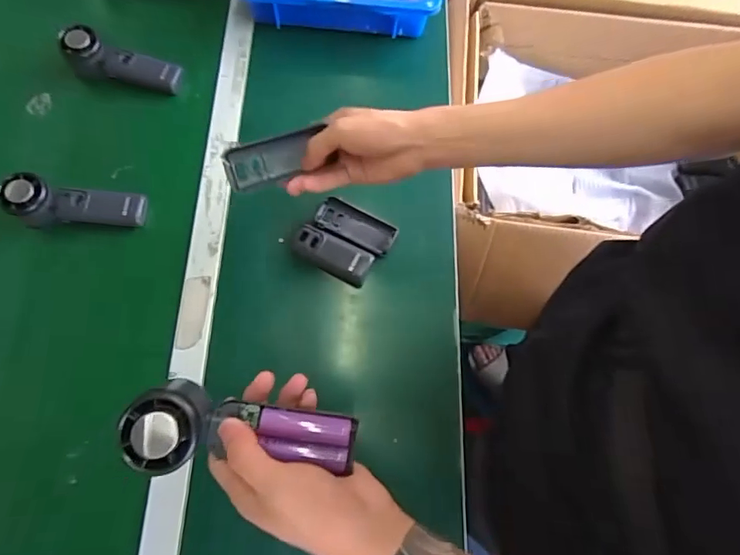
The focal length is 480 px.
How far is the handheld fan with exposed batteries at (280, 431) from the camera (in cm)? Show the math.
Edge pixels: (116, 427), (357, 427)
Physical size ≈ 17.5 cm
Size in the image = 357 − 116 = 241 px
Distance = focal length × physical size ÷ size in the image = 480 × 17.5 ÷ 241 = 34.9 cm
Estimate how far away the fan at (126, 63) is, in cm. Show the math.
Edge pixels: (58, 40), (177, 91)
Physical size ≈ 18.3 cm
Size in the image = √((177 − 58)² + (91 − 40)²) = 129 px
Distance = focal length × physical size ÷ size in the image = 480 × 18.3 ÷ 129 = 68.1 cm
